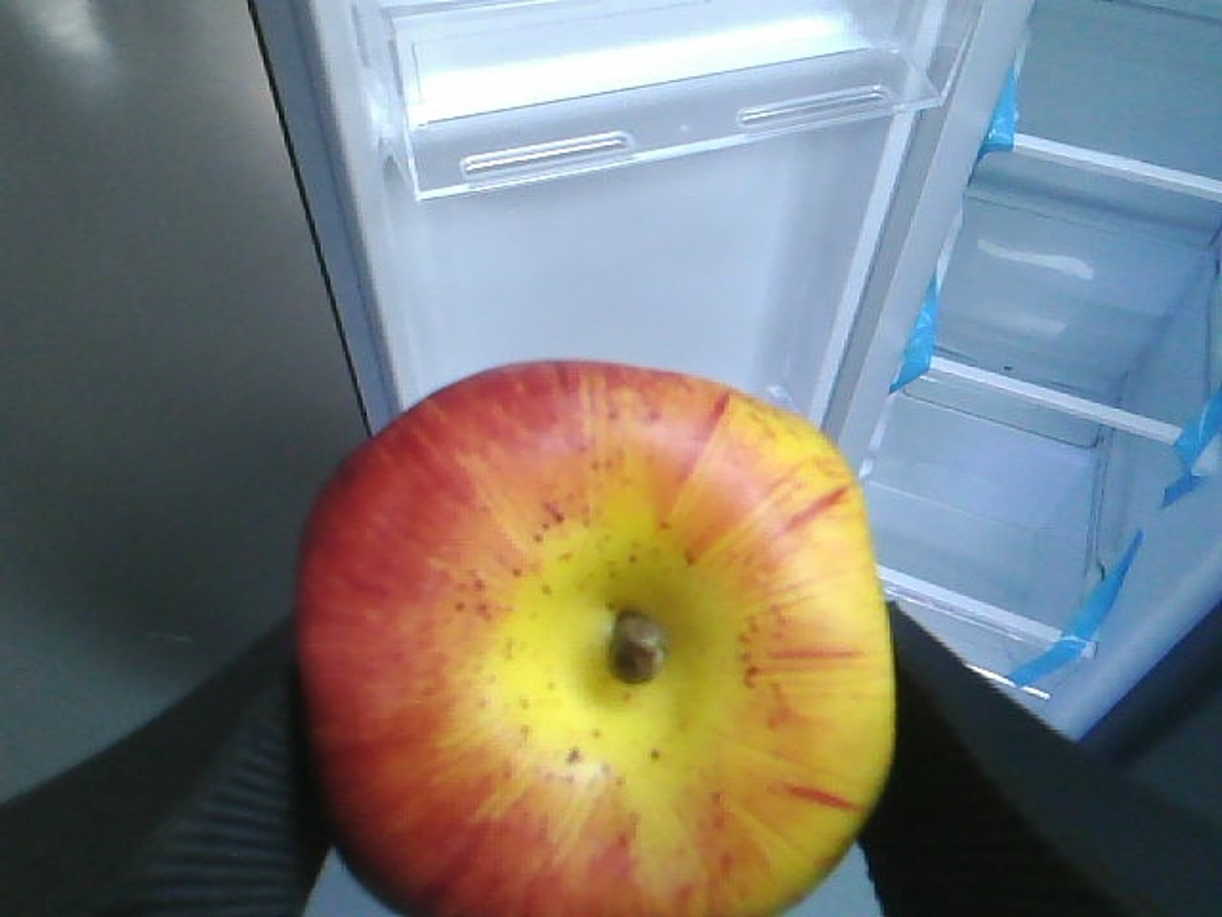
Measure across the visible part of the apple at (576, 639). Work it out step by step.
True size ≈ 6.0 cm
Edges: (298, 639), (888, 639)
Apparent size = 888 − 298 = 590 px
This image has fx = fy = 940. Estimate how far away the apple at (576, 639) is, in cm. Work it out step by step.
Distance = focal length × true size ÷ apparent size = 940 × 6.0 ÷ 590 = 9.6 cm
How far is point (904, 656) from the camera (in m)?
0.101
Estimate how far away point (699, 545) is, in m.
0.098
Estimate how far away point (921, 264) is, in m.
0.699
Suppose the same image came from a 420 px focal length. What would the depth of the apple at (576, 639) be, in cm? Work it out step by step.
Distance = focal length × true size ÷ apparent size = 420 × 6.0 ÷ 590 = 4.3 cm
